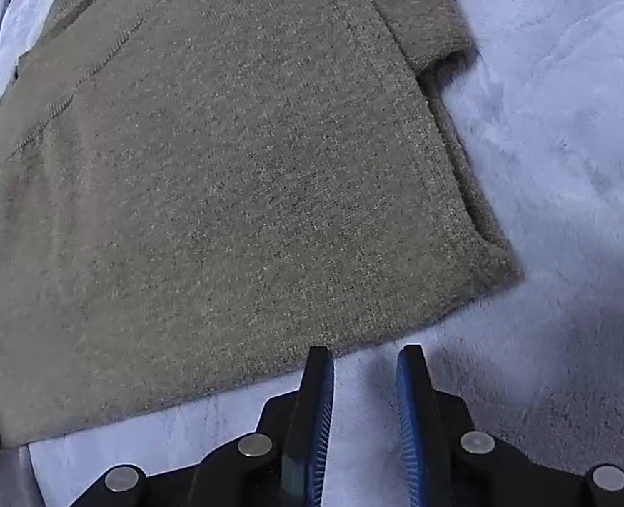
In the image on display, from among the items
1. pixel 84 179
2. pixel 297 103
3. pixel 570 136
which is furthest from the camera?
pixel 84 179

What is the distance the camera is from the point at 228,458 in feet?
0.245

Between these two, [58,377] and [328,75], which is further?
[58,377]

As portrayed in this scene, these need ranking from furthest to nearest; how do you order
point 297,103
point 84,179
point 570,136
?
point 84,179 > point 297,103 > point 570,136

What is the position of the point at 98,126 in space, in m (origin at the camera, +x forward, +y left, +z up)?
(0.216, 0.119, 0.069)

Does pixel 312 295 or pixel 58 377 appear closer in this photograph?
pixel 312 295

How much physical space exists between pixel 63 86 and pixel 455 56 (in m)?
0.236

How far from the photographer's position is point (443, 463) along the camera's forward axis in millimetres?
71

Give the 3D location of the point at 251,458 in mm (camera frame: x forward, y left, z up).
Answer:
(75, 12, -38)

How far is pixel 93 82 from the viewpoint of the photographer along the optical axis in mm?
221

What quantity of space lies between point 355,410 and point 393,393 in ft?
0.054

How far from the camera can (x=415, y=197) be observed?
13.2 centimetres

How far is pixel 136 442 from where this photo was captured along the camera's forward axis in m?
0.204

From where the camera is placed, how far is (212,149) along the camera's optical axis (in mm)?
175

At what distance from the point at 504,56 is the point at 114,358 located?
0.715 ft

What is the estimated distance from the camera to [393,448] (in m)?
0.144

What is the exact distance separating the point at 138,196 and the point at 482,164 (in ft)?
0.495

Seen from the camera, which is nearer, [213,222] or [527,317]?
[527,317]

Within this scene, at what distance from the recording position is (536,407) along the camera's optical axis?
0.123 meters

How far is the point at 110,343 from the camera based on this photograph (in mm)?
205

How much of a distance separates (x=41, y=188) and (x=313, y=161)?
0.199m

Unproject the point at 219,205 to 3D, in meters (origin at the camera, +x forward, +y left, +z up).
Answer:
(0.171, 0.037, 0.019)

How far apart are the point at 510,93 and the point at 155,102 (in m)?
0.157
